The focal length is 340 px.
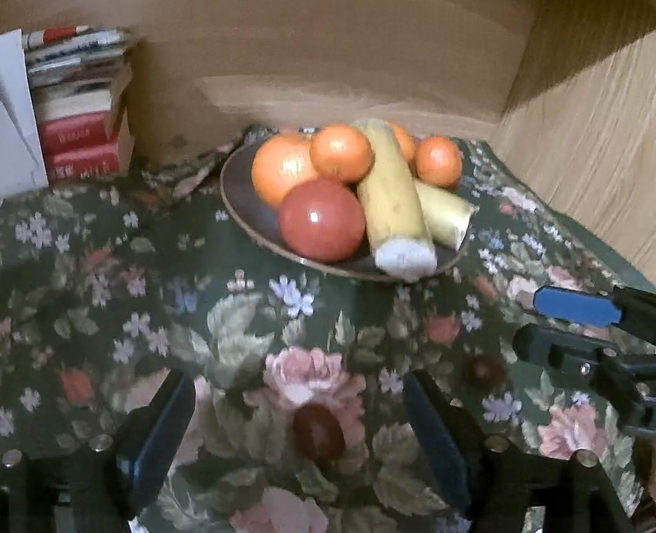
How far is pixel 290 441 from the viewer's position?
5.10 inches

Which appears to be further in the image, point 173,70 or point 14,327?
point 173,70

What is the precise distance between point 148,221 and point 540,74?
51.8 cm

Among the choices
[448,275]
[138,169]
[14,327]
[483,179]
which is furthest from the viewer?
[483,179]

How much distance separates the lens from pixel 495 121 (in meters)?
0.459

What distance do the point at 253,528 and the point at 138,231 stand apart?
0.186 metres

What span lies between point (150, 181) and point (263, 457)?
0.714ft

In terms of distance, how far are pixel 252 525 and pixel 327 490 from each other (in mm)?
34

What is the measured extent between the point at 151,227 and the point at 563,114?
49.8 centimetres

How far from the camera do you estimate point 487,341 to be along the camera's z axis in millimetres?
192

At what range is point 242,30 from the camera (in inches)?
10.58

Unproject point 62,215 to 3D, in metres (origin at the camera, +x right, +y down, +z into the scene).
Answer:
(-0.173, -0.037, 0.172)

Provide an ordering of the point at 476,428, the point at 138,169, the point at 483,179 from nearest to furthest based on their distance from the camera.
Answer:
the point at 476,428
the point at 138,169
the point at 483,179

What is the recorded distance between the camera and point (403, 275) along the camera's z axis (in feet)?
0.607

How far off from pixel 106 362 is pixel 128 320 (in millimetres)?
28

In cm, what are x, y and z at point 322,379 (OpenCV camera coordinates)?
(-0.2, 5.4, 15.7)

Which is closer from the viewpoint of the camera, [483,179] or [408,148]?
[408,148]

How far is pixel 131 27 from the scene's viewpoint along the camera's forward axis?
0.719 ft

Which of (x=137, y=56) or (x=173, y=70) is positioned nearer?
(x=137, y=56)

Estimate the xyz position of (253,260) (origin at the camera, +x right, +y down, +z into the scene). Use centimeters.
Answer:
(-4.5, -0.4, 20.3)

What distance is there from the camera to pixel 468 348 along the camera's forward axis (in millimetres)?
187

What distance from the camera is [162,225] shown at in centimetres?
21.0

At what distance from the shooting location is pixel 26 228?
0.156m
